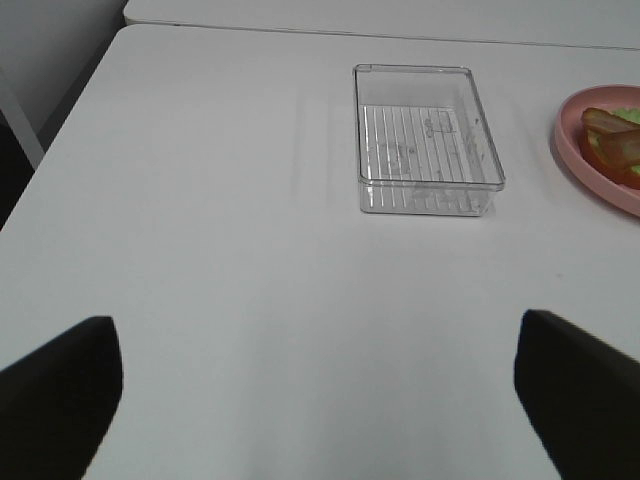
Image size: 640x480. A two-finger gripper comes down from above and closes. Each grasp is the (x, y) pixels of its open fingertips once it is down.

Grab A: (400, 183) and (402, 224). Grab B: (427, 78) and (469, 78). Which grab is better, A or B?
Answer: A

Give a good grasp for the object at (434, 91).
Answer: [[454, 157], [501, 156]]

